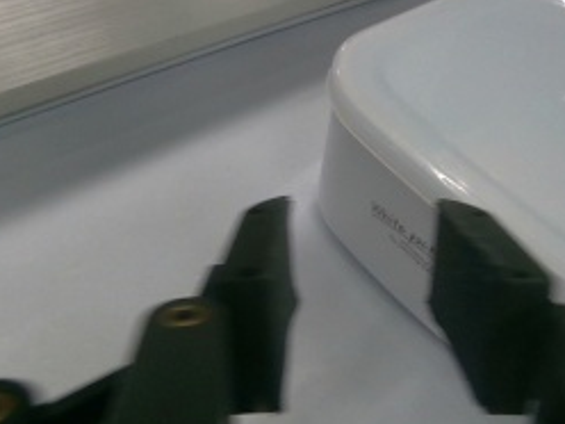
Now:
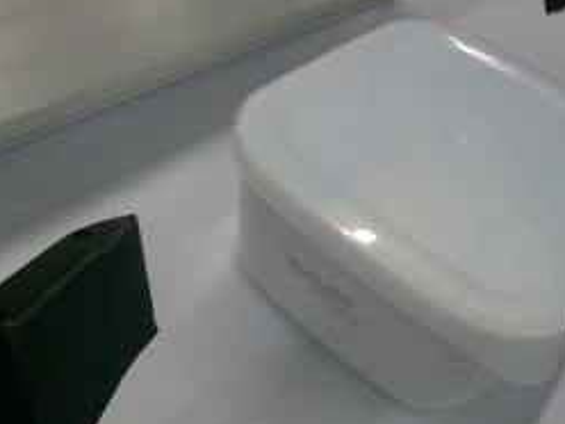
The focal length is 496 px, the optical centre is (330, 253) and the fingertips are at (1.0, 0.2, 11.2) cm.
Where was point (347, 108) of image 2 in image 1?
[446, 58]
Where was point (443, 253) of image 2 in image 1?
[539, 207]
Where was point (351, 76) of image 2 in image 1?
[452, 27]
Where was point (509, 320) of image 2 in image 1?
out of view
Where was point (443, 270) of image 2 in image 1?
[539, 223]
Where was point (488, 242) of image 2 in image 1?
out of view
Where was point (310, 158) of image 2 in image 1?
[408, 102]
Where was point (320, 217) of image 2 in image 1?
[415, 159]
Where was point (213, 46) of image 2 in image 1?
[304, 1]
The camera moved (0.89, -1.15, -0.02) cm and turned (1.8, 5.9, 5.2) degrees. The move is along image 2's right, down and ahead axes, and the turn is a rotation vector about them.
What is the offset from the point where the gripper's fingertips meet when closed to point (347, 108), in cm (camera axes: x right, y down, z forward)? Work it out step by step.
Same point in image 1: (446, 58)
Lens distortion: small
With the camera's turn undone = (446, 58) rotated by (-1.8, -5.9, -5.2) degrees = (375, 72)
Shift in y = 72 − 108 = -36 px
Pixels from centre = 72 − 253 = -181 px
Depth = (focal length × move down − pixels from centre × move ahead) / shift = (496 × (-1.15) − (-181) × (-0.02)) / (-36) = (-570.4 − 3.62) / (-36) = -574.02 / (-36) = 15.9 cm
Right of the camera = (x − centre x) × depth / focal length = (347 − 330) × 15.9 / 496 = 0.5 cm
Down from the camera = (y − centre y) × depth / focal length = (108 − 253) × 15.9 / 496 = -4.6 cm
Offset = (right, down, depth) − fingertips = (0.5, -4.6, 15.9) − (1.0, 0.2, 11.2) = (-0.5, -4.8, 4.7) cm
Between the fingers? no
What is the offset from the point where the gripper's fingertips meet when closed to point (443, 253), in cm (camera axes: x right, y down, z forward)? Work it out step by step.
Same point in image 1: (539, 207)
Lens distortion: small
With the camera's turn undone = (539, 207) rotated by (-1.8, -5.9, -5.2) degrees = (477, 208)
Shift in y = 208 − 253 = -45 px
Pixels from centre = 208 − 253 = -45 px
Depth = (focal length × move down − pixels from centre × move ahead) / shift = (496 × (-1.15) − (-45) × (-0.02)) / (-45) = (-570.4 − 0.9) / (-45) = -571.3 / (-45) = 12.7 cm
Right of the camera = (x − centre x) × depth / focal length = (443 − 330) × 12.7 / 496 = 2.9 cm
Down from the camera = (y − centre y) × depth / focal length = (253 − 253) × 12.7 / 496 = 0.0 cm
Offset = (right, down, depth) − fingertips = (2.9, 0.0, 12.7) − (1.0, 0.2, 11.2) = (1.9, -0.2, 1.5) cm
Between the fingers? no
